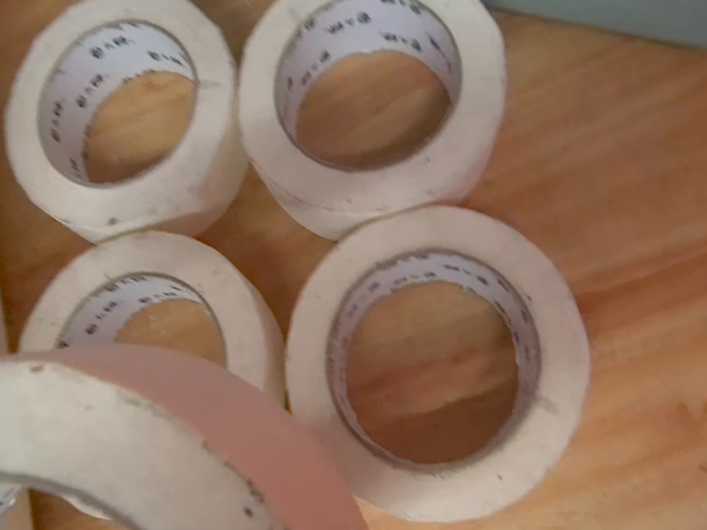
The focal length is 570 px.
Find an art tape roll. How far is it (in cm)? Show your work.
Location: (371, 2)
Opposite edges: (241, 129), (503, 47)
Size in pixels = √((503 − 241)² + (129 − 47)²) = 275 px
True size ≈ 11.6 cm
Distance = focal length × true size / size in pixels = 570 × 11.6 / 275 = 24.0 cm
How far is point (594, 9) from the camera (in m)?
0.252
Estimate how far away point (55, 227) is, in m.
0.306
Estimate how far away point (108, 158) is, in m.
0.308
